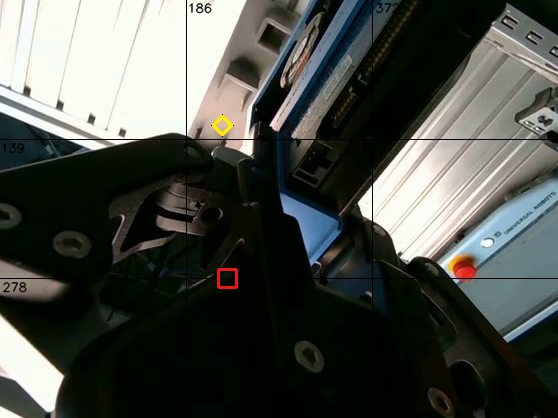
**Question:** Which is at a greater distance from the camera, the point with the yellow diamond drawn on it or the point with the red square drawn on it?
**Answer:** the point with the yellow diamond drawn on it

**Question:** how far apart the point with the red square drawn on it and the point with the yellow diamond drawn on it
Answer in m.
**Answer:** ~0.418m

